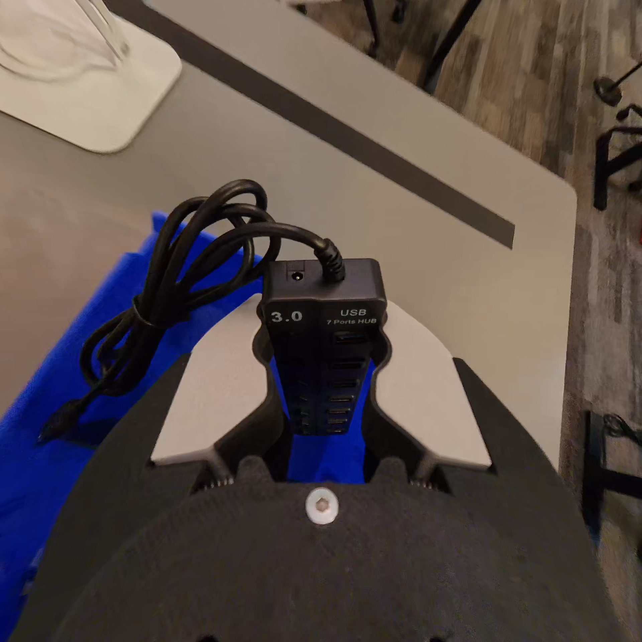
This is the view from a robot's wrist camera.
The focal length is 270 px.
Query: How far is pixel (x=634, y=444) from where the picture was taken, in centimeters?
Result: 134.8
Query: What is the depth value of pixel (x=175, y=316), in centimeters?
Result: 11.5
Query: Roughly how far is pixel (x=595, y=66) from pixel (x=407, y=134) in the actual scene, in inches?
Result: 119.8
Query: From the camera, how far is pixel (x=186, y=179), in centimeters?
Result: 29.0
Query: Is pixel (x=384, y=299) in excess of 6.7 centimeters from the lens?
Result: Yes
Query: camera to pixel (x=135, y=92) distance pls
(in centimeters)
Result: 29.2
